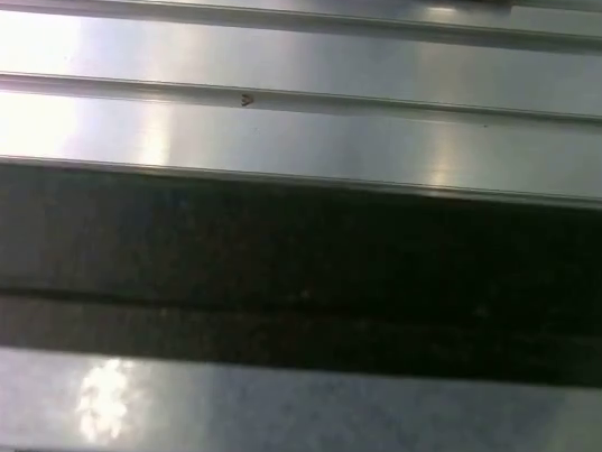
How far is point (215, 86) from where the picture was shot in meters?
0.207

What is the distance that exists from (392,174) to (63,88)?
0.527ft

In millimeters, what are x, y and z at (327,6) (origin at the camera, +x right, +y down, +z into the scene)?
(13, -105, 214)

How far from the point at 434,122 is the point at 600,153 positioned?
81mm

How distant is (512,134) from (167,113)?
165 millimetres

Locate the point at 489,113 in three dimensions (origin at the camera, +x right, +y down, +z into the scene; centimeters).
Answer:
(8.9, -5.3, 21.7)

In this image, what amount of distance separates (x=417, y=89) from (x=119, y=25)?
14.4cm

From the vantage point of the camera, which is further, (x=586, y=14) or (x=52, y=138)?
(x=586, y=14)

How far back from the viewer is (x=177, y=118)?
0.678 feet

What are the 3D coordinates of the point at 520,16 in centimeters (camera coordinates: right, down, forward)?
(10.6, -10.1, 22.0)

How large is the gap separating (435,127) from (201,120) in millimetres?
111

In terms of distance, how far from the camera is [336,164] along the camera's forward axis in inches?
8.34

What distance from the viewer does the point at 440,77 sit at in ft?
0.705

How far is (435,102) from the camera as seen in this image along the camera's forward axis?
0.213 meters

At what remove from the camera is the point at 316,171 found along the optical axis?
0.211m

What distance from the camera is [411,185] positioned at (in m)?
0.214

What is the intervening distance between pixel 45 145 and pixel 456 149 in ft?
0.637

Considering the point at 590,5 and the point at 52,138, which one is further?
the point at 590,5

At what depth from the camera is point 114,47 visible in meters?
0.205

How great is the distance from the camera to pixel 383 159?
21.3cm
